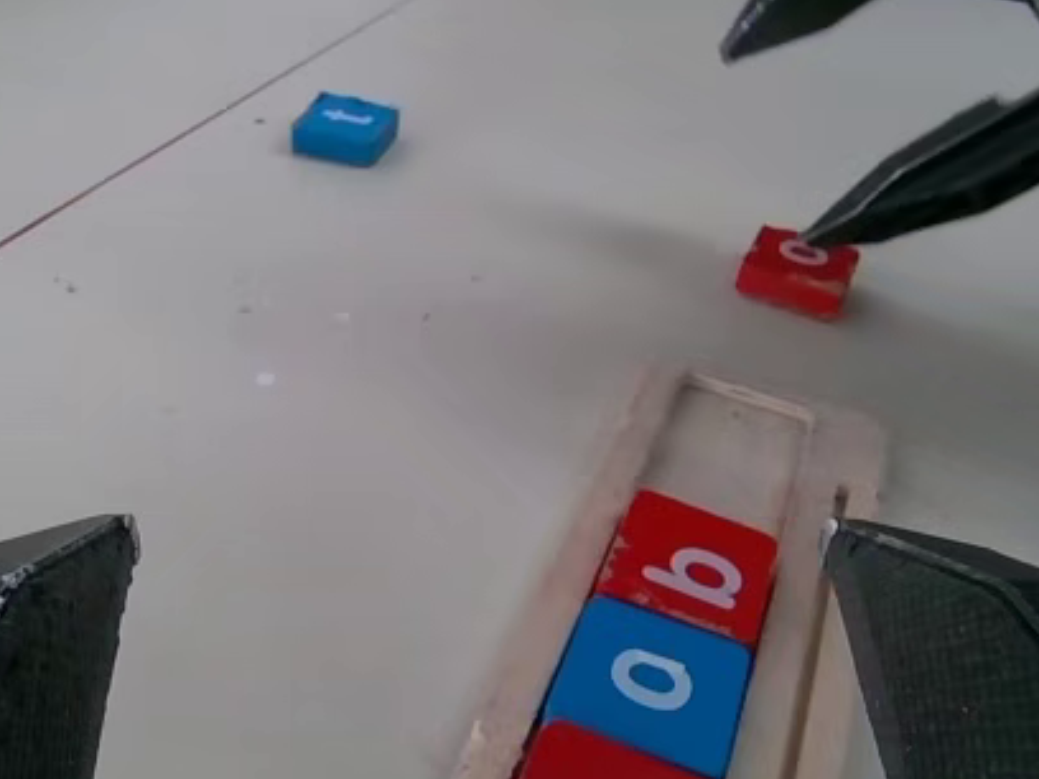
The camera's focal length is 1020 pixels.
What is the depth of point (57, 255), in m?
0.273
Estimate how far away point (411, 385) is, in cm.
24.1
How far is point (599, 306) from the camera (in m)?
0.276
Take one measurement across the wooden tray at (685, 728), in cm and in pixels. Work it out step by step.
True size ≈ 6.0 cm
Opposite edges: (492, 679), (842, 769)
Apparent size = sqrt((842 - 492)^2 + (769 - 679)^2) = 361 px
